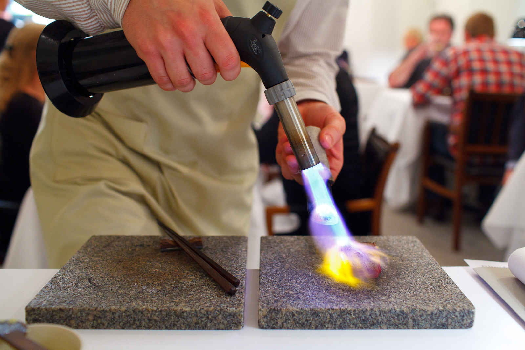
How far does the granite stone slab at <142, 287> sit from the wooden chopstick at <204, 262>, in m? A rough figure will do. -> 0.07 m
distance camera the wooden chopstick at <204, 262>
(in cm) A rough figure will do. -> 61 cm
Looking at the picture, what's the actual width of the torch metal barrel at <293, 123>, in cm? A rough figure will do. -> 2 cm
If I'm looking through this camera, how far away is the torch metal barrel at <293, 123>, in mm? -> 593 mm
